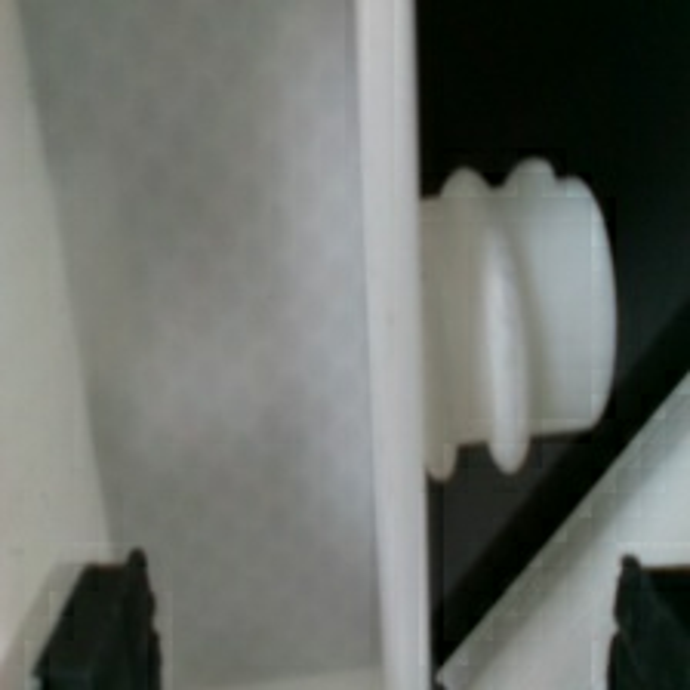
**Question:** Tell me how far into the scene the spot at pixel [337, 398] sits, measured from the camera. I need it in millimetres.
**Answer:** 103 mm.

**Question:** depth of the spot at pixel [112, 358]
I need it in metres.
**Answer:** 0.083 m.

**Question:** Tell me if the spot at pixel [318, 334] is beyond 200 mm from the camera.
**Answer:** No.

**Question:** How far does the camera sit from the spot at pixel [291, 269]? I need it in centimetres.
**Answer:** 9.8 cm.

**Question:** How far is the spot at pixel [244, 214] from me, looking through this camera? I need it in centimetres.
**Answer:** 9.5 cm.

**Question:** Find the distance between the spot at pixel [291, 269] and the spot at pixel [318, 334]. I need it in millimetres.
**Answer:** 9 mm.

